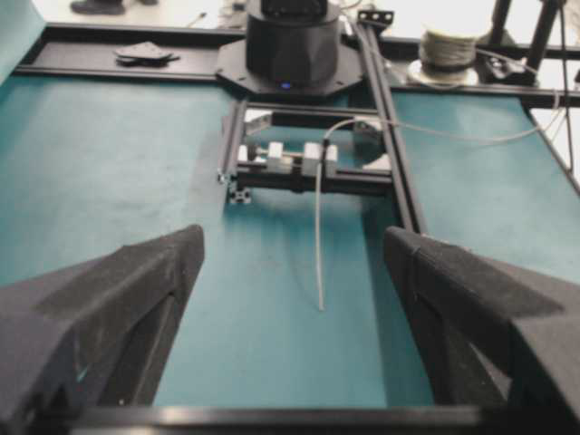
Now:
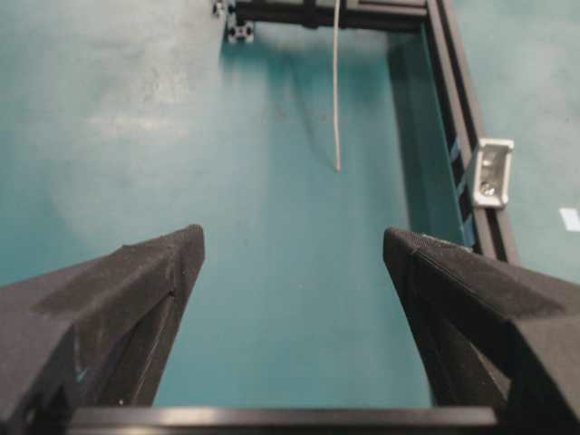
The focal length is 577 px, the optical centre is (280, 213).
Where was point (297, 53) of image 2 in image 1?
[286, 213]
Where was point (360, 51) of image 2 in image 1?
[338, 211]
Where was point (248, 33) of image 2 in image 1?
[246, 196]
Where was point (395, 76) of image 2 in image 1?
[368, 232]
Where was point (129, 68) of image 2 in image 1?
[146, 225]
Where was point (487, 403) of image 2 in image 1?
on the gripper
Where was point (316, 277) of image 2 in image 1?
[303, 400]
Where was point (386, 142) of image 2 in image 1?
[361, 286]
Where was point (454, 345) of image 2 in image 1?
on the gripper
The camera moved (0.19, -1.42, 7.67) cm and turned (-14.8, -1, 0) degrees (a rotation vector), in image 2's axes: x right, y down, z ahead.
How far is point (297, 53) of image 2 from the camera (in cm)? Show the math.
In image 1: (286, 213)
Lens distortion: small
Corrected for the turn = (286, 213) rotated by (14.8, 1, 0) degrees = (297, 61)
Parallax in y = 61 - 53 = 8 px, too small to triangulate
Estimated depth ≈ 46.0 cm
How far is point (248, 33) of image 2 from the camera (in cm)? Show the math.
In image 1: (246, 196)
Lens distortion: small
Corrected for the turn = (246, 196) rotated by (14.8, 1, 0) degrees = (255, 42)
Parallax in y = 42 - 33 = 9 px, too small to triangulate
Estimated depth ≈ 46.7 cm
